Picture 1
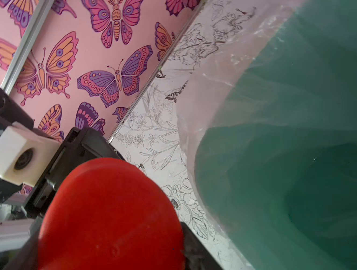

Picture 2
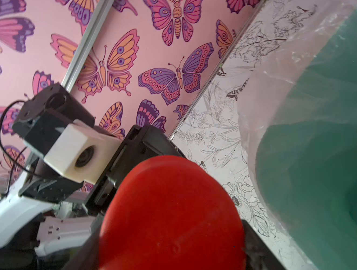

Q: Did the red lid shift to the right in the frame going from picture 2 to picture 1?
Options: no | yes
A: no
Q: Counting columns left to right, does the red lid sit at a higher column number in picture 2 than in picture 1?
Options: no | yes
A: yes
